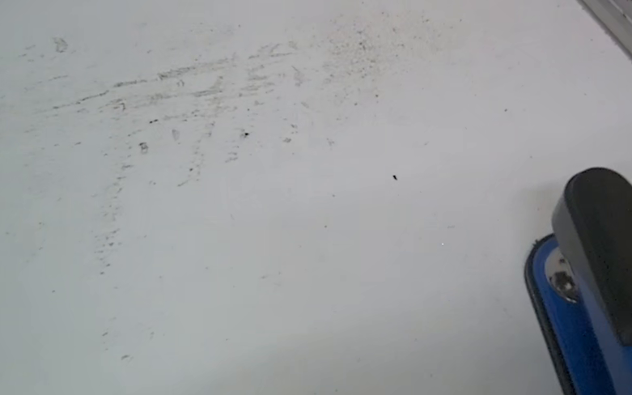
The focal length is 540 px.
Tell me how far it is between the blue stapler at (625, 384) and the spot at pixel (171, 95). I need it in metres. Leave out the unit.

0.298

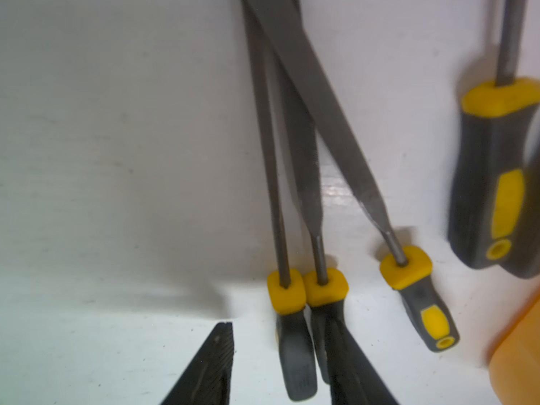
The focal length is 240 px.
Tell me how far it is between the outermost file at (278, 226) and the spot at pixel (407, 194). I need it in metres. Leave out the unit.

0.045

